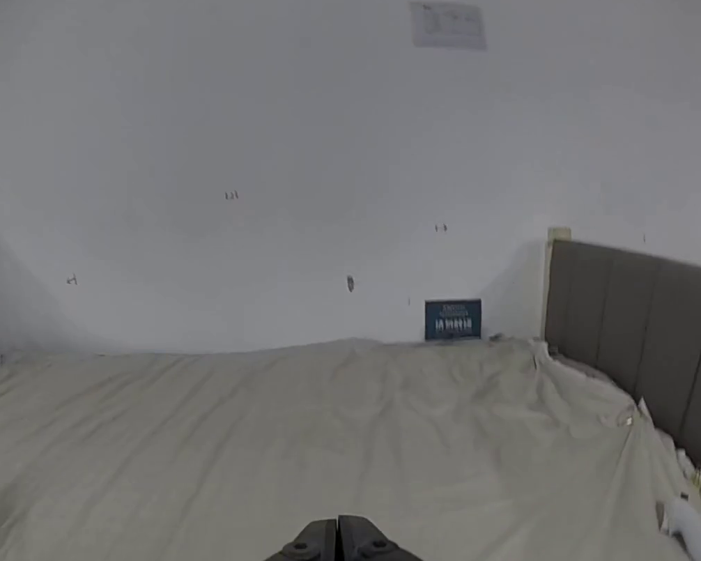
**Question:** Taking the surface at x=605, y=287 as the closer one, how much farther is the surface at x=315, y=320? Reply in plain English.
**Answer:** Approximately 0.446 metres.

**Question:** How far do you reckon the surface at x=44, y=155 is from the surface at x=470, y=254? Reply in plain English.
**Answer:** 1.491 metres or so.

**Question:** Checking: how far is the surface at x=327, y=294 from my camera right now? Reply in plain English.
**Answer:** 1.179 metres.

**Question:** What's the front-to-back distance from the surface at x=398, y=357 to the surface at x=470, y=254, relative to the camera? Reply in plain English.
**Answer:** 0.154 metres more distance.

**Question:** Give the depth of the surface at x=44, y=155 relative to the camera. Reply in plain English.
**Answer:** Estimated at 1.114 metres.

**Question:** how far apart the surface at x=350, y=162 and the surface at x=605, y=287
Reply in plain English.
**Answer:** roughly 0.745 metres

